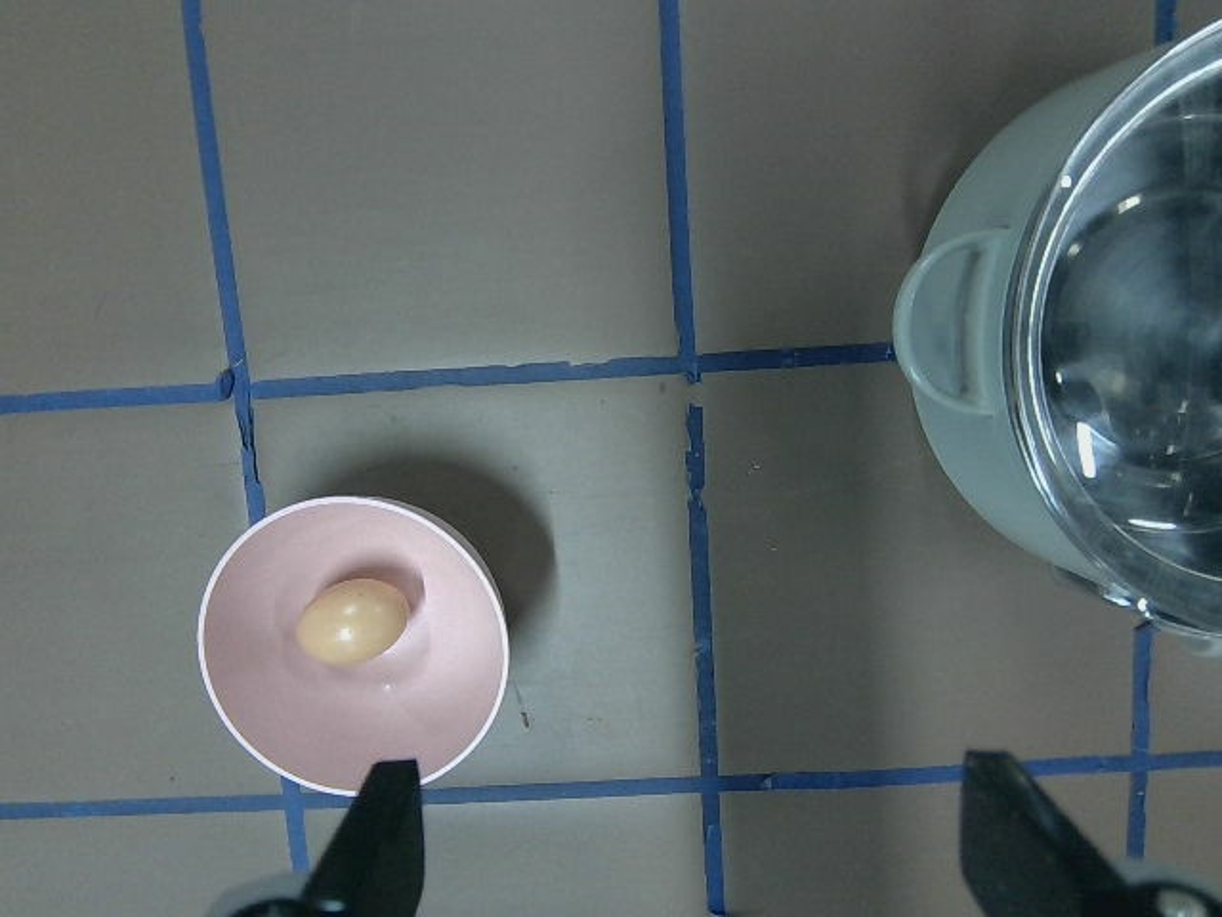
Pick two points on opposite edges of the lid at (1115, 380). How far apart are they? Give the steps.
Actual span ≈ 18.6 cm
Endpoints: (1115, 100), (1115, 593)
Span in the image = 593 − 100 = 493 px
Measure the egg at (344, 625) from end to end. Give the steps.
Actual span ≈ 5.7 cm
Endpoints: (301, 647), (403, 596)
Span in the image = √((403 − 301)² + (647 − 596)²) = 114 px
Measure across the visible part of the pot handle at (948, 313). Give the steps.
Actual span ≈ 6.3 cm
Endpoints: (940, 403), (955, 237)
Span in the image = √((955 − 940)² + (403 − 237)²) = 167 px
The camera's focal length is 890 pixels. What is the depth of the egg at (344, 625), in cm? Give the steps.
Depth = focal length × actual span / span in the image = 890 × 5.7 / 114 = 44.5 cm
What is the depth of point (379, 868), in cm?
12.2
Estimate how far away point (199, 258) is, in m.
0.46
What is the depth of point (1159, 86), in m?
0.32
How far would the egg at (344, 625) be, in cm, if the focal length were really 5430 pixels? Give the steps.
Depth = focal length × actual span / span in the image = 5430 × 5.7 / 114 = 271.5 cm
